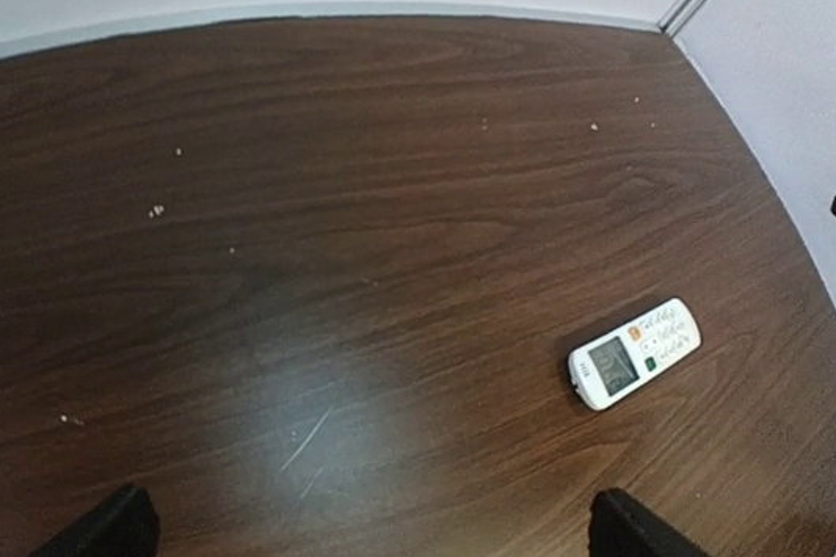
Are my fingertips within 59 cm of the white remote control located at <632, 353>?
yes
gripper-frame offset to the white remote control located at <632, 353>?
19.3 cm to the right, then 12.6 cm down, then 22.7 cm forward
